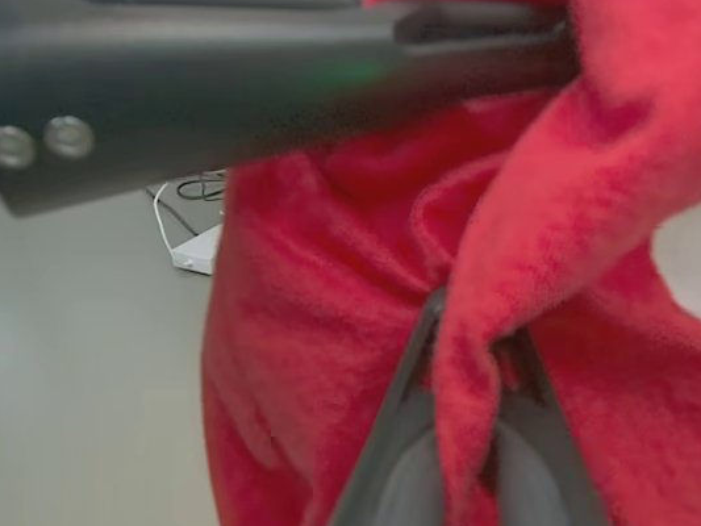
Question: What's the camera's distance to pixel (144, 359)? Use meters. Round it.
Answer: 0.99 m

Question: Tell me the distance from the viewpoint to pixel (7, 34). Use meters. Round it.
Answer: 0.08 m

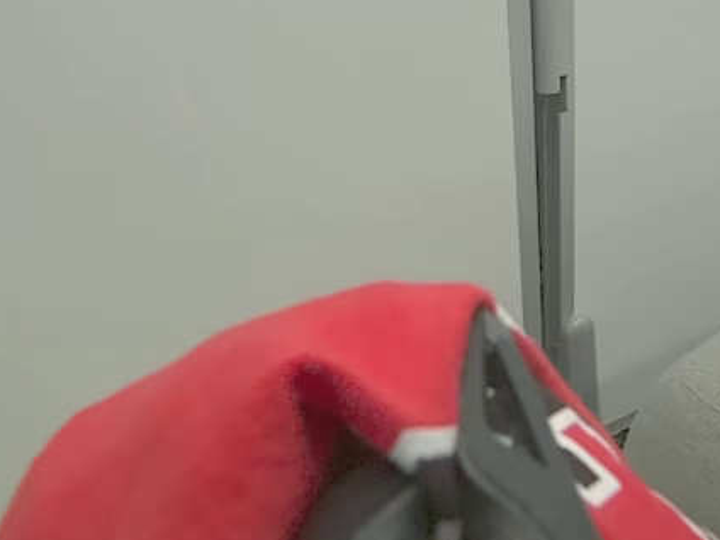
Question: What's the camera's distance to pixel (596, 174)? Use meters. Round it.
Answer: 0.84 m

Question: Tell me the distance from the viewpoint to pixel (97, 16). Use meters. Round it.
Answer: 0.56 m

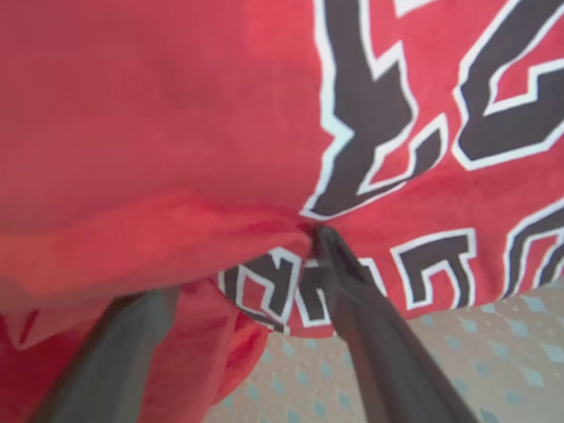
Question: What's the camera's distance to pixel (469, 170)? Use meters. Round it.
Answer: 0.10 m

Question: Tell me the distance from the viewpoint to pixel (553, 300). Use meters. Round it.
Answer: 0.14 m

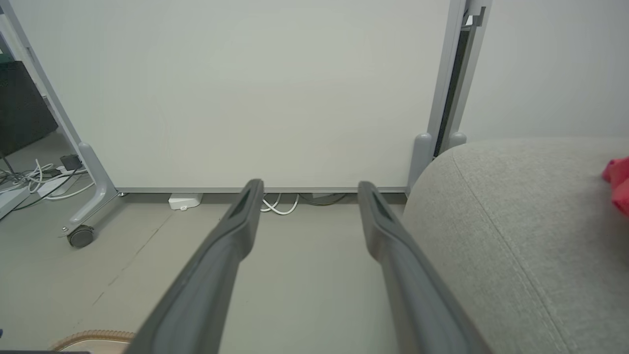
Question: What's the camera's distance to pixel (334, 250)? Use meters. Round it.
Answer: 0.62 m

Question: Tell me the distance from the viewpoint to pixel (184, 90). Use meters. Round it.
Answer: 0.59 m

